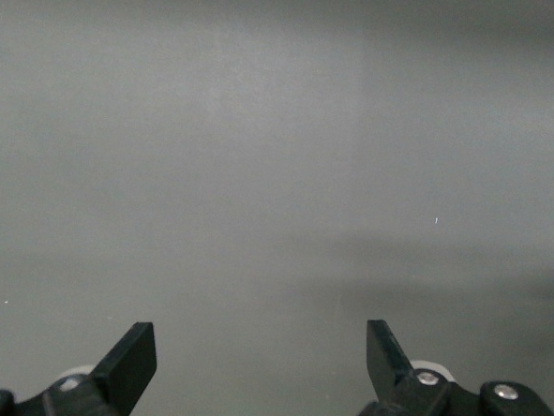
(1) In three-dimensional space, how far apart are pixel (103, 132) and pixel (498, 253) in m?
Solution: 0.626
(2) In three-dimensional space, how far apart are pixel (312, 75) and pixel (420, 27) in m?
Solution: 0.160
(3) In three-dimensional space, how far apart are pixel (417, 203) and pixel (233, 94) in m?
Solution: 0.315
